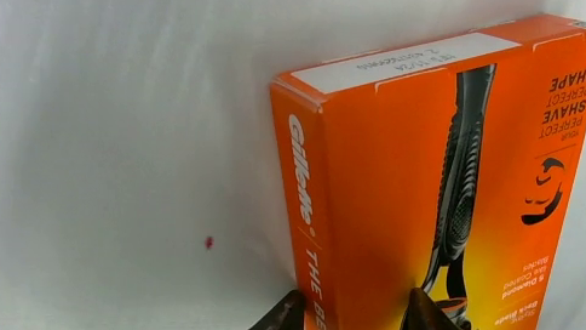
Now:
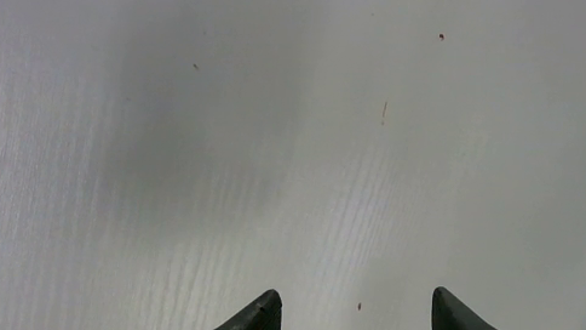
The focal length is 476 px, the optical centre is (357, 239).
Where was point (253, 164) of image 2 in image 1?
out of view
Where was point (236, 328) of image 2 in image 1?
on the gripper
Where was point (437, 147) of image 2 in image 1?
out of view
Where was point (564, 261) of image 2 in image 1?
hidden
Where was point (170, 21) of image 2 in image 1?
out of view
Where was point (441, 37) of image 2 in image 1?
out of view
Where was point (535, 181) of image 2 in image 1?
hidden
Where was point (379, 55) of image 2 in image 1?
out of view
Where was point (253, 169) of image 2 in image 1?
out of view
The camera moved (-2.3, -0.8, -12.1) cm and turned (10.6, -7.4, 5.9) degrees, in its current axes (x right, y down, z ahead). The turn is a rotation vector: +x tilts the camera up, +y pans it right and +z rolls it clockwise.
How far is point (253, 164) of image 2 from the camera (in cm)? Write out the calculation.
Match in image 1: out of view, so can't triangulate
Estimated depth ≈ 19.7 cm
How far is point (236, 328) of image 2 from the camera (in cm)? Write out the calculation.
Match in image 1: it moves with the camera, so can't triangulate
Estimated depth ≈ 10.8 cm
